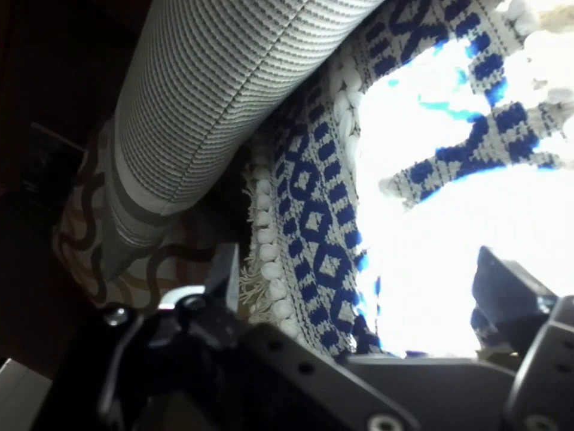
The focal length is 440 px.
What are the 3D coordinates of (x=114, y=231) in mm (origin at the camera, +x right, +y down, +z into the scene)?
(-201, 19, 504)

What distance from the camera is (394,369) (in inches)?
3.70

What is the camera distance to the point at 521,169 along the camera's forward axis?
0.862ft

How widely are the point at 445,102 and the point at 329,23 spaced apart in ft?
0.319

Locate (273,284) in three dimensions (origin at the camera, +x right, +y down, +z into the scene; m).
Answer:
(-0.013, 0.064, 0.407)

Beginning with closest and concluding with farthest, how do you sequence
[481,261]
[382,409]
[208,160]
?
[382,409] → [481,261] → [208,160]

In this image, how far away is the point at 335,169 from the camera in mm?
372

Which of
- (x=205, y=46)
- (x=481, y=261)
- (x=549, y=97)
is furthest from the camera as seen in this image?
(x=205, y=46)

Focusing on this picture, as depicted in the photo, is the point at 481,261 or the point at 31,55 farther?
the point at 31,55

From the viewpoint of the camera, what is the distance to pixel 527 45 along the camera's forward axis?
10.68 inches

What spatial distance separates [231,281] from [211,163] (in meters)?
0.294

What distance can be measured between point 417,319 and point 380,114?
15.7cm

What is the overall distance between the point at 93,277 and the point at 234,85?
24.90 inches

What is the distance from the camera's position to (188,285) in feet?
2.459

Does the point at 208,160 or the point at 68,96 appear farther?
the point at 68,96

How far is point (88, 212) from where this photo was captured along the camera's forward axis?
768 mm

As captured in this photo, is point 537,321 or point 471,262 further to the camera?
point 471,262

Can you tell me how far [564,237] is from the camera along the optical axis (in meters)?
0.247

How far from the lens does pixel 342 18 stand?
1.022 feet

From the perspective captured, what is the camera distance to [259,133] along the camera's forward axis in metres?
0.490

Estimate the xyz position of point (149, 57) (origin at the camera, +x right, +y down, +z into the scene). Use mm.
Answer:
(-115, -131, 362)

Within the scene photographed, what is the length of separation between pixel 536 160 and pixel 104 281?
757 mm
